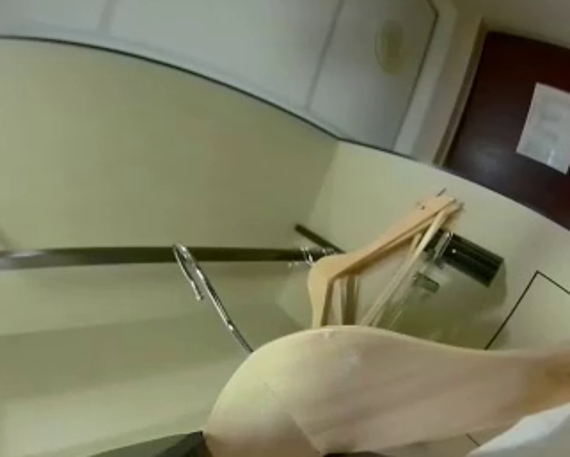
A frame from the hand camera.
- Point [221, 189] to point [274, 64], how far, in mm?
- 417 millimeters.
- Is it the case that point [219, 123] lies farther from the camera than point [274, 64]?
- No.
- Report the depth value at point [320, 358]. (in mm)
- 84 millimeters.
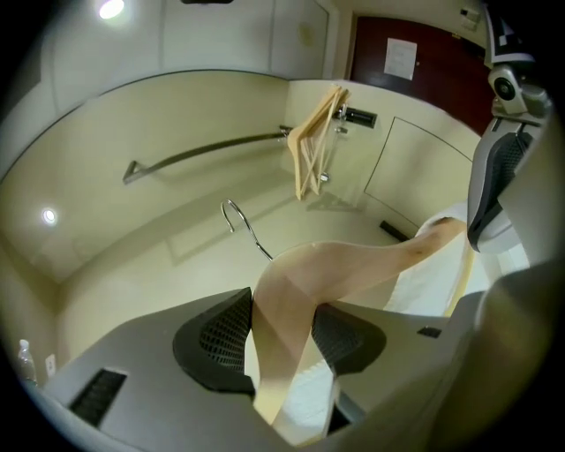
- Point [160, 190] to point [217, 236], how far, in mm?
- 322 millimeters.
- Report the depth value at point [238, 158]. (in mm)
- 613 millimeters.
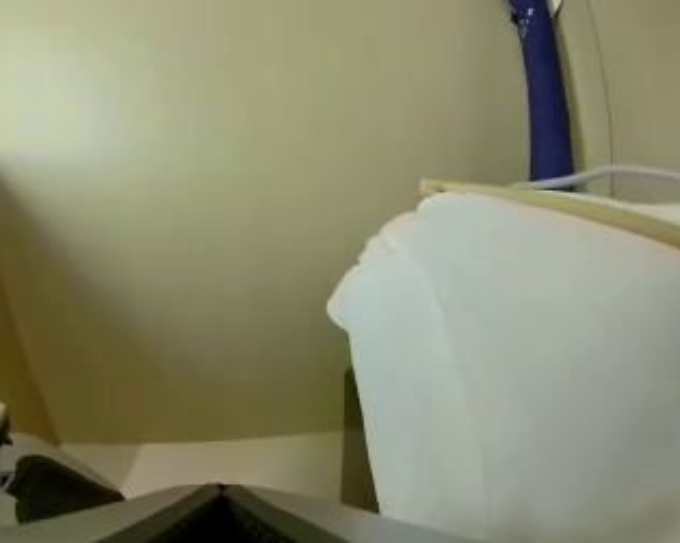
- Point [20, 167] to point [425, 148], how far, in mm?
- 578 millimeters.
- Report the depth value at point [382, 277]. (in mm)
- 274 millimeters.
